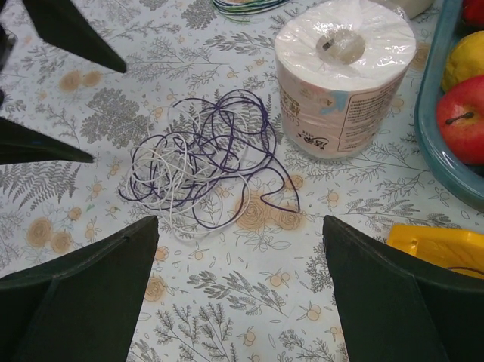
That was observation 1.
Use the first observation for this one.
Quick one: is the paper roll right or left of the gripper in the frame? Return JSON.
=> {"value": "right"}
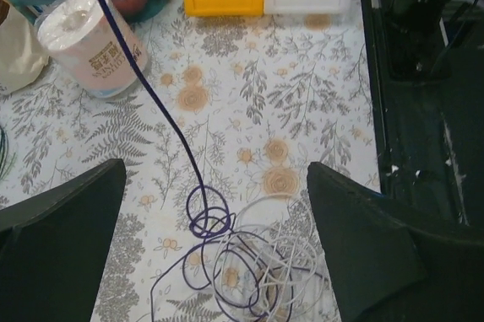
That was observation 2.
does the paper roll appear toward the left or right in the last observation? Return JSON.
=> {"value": "left"}
